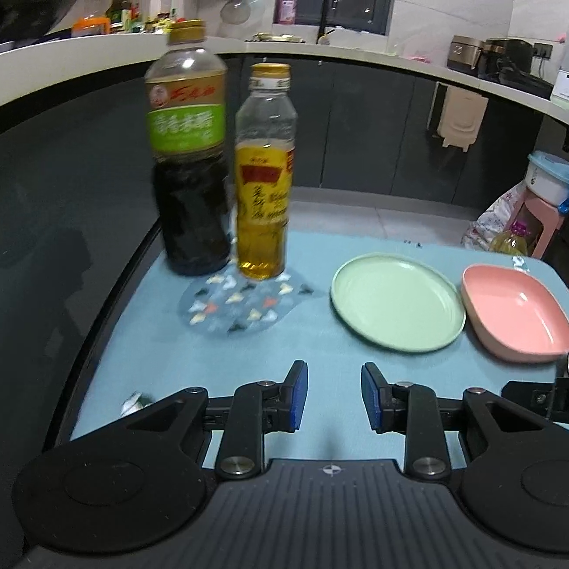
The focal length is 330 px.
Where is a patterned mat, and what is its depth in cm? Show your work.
Pixel: (240, 306)
Endpoints: (178, 304), (314, 291)
Apparent size = sqrt((314 - 178)**2 + (304 - 291)**2) = 137 px
Physical size ~ 13.4 cm
Depth = focal length * physical size / apparent size = 330 * 13.4 / 137 = 32.3 cm
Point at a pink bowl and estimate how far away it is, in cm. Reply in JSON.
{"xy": [515, 313], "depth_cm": 33.6}
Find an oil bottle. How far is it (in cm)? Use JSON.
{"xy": [264, 174], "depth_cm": 25.8}
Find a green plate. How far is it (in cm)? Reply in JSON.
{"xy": [398, 301], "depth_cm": 32.8}
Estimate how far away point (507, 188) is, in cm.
141.8
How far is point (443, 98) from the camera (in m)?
1.08
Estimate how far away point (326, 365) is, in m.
0.26
